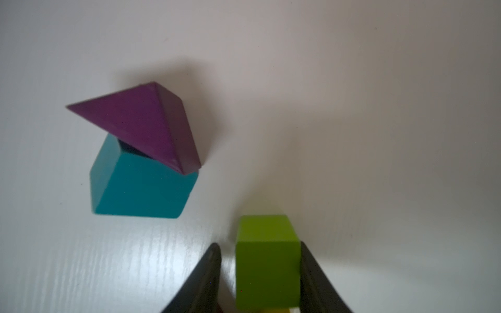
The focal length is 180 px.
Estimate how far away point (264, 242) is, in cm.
7.6
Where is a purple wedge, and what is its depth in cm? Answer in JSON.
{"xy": [140, 121], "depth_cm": 7.9}
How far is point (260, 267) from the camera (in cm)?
7.6
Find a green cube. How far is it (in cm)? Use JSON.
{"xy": [267, 260], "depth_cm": 7.6}
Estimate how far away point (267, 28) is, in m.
0.106
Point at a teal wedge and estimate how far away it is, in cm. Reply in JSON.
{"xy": [140, 190], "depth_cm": 8.5}
